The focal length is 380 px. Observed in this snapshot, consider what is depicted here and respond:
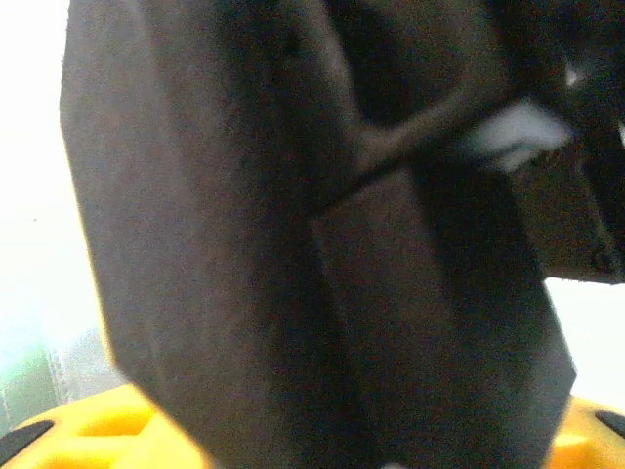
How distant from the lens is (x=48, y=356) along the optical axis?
4.01 inches

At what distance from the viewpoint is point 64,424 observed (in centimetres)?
6.2

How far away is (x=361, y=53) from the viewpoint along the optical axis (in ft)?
0.087

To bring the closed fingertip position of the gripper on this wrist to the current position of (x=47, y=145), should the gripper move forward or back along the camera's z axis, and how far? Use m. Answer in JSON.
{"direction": "forward", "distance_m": 0.031}

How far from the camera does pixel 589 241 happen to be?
0.081 metres

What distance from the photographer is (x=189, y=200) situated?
0.098 ft

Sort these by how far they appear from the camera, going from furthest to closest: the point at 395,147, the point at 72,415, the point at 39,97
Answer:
the point at 39,97 → the point at 72,415 → the point at 395,147

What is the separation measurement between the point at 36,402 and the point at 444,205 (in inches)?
4.61

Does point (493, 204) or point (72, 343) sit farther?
point (72, 343)

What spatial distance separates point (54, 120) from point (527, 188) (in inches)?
5.82

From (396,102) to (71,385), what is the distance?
0.113 metres

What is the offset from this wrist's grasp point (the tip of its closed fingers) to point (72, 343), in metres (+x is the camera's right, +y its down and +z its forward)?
(-0.069, -0.004, 0.010)

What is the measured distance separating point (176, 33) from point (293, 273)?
0.021 meters

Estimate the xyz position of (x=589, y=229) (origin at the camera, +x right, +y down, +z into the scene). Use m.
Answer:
(0.059, -0.001, 0.081)

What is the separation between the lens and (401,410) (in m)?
0.027

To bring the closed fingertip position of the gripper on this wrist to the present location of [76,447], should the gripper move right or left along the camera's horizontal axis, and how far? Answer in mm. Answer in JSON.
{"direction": "left", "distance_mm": 39}

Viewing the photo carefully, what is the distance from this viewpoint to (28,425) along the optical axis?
0.062 metres

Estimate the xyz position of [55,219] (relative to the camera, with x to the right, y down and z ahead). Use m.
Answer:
(-0.080, -0.005, 0.116)

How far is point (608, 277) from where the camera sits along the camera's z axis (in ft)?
0.260

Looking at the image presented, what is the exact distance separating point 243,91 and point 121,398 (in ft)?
0.220

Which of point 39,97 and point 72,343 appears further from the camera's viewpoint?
point 39,97

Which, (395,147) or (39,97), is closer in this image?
(395,147)

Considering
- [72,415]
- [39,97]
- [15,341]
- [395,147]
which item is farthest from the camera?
[39,97]

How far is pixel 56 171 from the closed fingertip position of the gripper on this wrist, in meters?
0.106

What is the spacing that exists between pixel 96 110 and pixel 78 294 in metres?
0.087

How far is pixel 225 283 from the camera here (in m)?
0.029

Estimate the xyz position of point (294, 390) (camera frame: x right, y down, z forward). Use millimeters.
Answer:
(-2, 11, 27)
